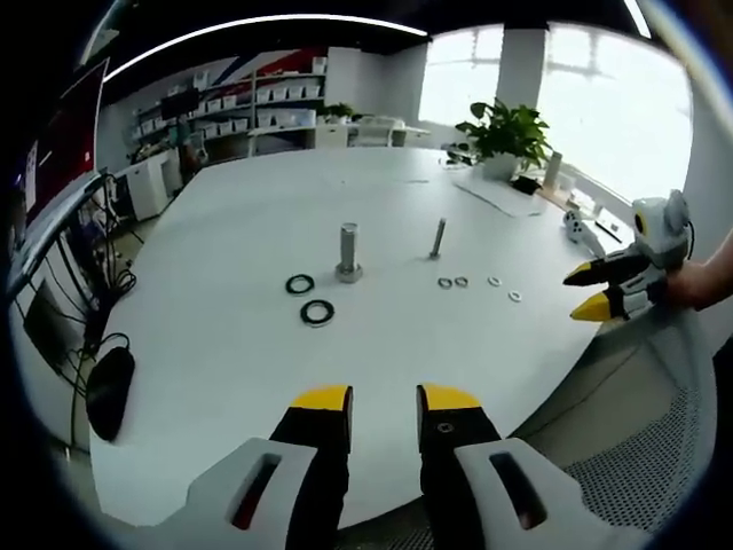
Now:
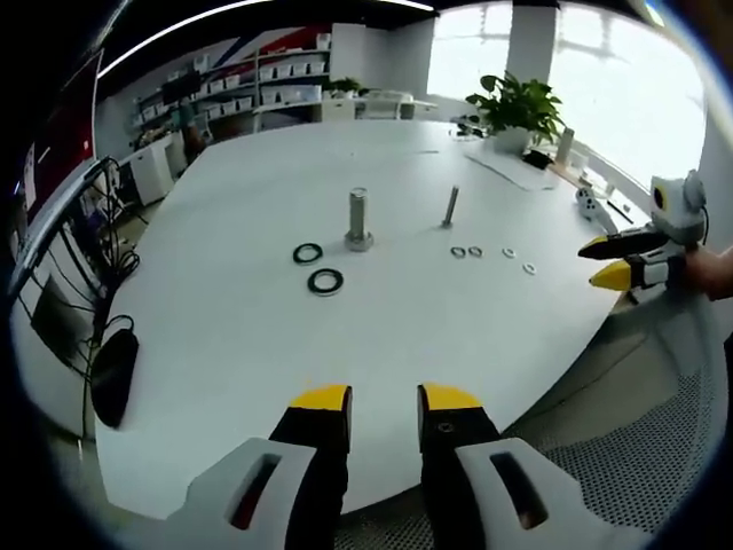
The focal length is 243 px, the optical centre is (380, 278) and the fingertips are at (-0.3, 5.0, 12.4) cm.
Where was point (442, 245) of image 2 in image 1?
[429, 276]
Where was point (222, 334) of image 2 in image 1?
[217, 358]
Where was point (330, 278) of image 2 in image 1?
[321, 309]
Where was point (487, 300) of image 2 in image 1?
[473, 328]
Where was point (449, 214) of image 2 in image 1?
[436, 246]
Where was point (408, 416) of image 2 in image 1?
[404, 434]
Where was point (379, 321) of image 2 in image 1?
[369, 350]
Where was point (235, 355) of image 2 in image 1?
[229, 379]
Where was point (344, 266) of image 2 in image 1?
[334, 297]
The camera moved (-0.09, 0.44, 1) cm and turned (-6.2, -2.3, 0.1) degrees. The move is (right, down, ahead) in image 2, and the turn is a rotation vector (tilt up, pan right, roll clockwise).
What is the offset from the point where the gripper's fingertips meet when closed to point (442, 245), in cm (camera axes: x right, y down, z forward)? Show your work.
In image 1: (429, 276)
Lens distortion: small
Corrected for the turn = (429, 276) rotated by (6.2, 2.3, -0.1) degrees = (440, 249)
Parallax in y = 249 - 245 = 4 px, too small to triangulate
Estimated depth ≈ 29.4 cm
Right of the camera ≈ 7.7 cm
Down from the camera ≈ -4.1 cm
From the fingertips = (right, down, depth) - fingertips = (7.7, -4.1, 29.4) - (-0.3, 5.0, 12.4) = (8.0, -9.1, 17.0) cm
Between the fingers? no
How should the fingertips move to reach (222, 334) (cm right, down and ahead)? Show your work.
In image 1: (217, 358)
Lens distortion: too large to triangulate
Estimated depth ≈ 18.5 cm
Right of the camera ≈ -14.6 cm
Down from the camera ≈ 5.1 cm
From the fingertips = (right, down, depth) - fingertips = (-14.6, 5.1, 18.5) - (-0.3, 5.0, 12.4) = (-14.3, 0.1, 6.1) cm
Between the fingers? no
